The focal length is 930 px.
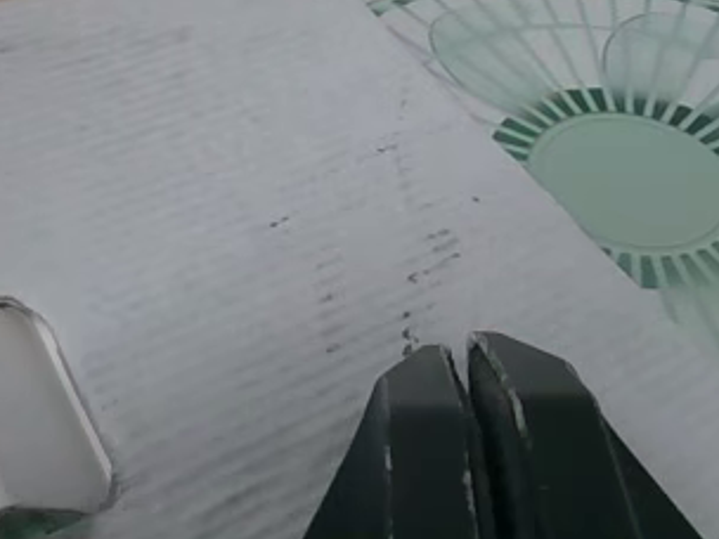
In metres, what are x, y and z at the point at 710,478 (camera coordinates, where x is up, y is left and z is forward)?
(-0.022, -0.038, 0.098)

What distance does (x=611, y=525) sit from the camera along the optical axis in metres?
0.07

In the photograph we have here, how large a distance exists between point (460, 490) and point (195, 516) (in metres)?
0.04

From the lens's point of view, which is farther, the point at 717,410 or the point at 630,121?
the point at 630,121

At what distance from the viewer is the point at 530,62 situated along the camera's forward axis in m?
0.16

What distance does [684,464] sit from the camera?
0.326 ft

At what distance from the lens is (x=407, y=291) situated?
11.8 cm

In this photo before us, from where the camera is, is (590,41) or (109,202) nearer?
(109,202)

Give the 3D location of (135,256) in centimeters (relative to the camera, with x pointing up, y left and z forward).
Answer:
(0.2, 2.9, 12.1)

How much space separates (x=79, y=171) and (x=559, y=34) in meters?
0.08

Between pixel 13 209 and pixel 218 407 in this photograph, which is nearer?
pixel 218 407

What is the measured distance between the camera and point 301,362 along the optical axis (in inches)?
4.35

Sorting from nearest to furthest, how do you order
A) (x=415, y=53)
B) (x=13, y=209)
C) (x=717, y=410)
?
(x=717, y=410) → (x=13, y=209) → (x=415, y=53)

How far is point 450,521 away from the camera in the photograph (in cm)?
6.9

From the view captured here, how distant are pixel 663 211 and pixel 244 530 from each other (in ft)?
0.25

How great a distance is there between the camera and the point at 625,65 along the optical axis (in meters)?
0.16

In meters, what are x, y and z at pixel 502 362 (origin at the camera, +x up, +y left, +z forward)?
(-0.009, -0.014, 0.089)

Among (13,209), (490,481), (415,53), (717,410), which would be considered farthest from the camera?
(415,53)

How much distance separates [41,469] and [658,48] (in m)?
0.12

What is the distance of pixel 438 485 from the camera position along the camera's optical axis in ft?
0.24

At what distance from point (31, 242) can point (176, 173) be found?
0.02m

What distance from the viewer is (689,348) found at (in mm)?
113
